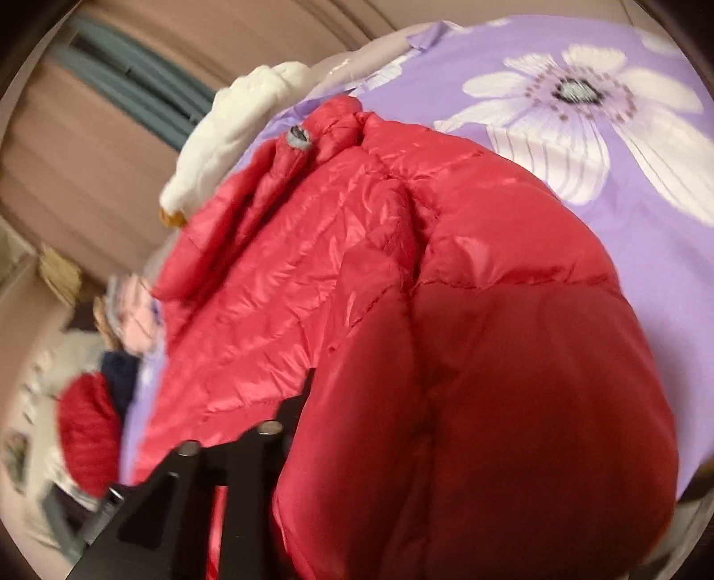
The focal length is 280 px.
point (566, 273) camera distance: 66 mm.
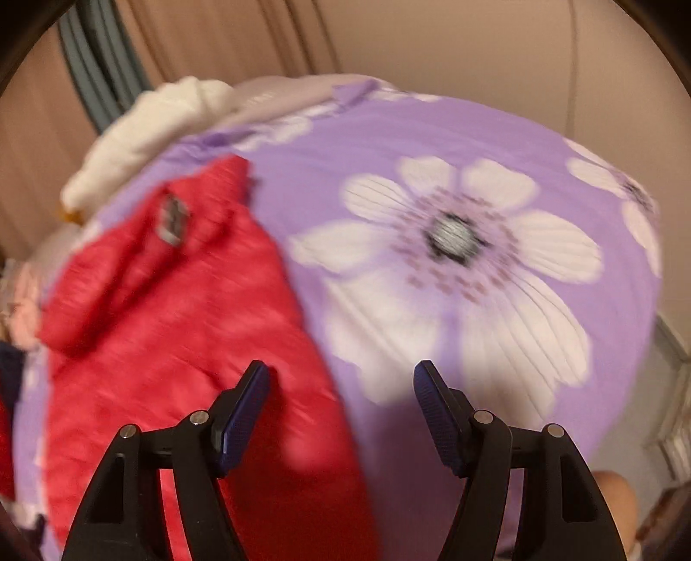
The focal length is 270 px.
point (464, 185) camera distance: 198 mm.
